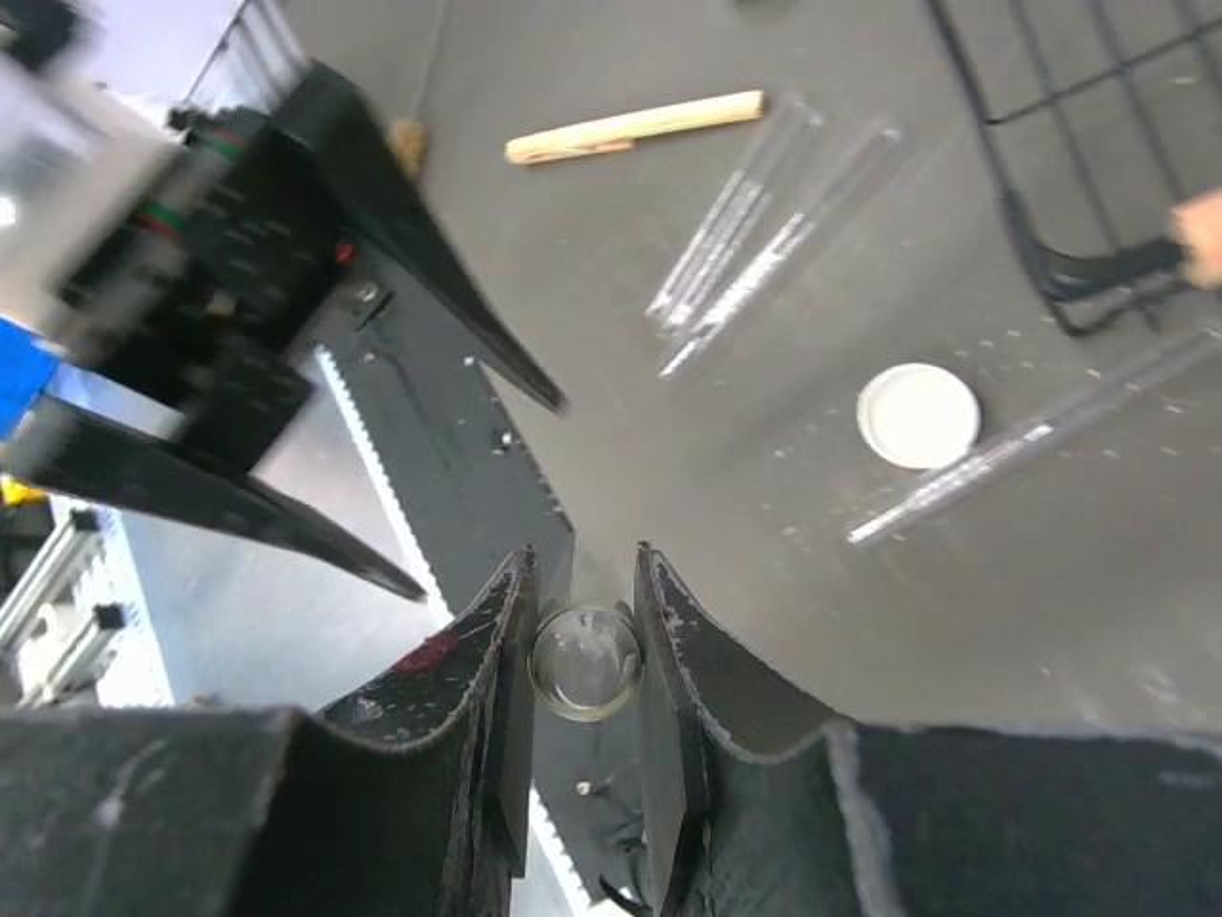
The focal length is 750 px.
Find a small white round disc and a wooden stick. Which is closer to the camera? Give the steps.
Small white round disc: at (919, 411), depth ≈ 35.1 cm
Wooden stick: at (604, 134), depth ≈ 46.7 cm
Compare the depths: 35.1 < 46.7
Closer: small white round disc
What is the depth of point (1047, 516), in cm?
33.5
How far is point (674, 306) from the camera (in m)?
0.447
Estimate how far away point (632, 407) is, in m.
0.459
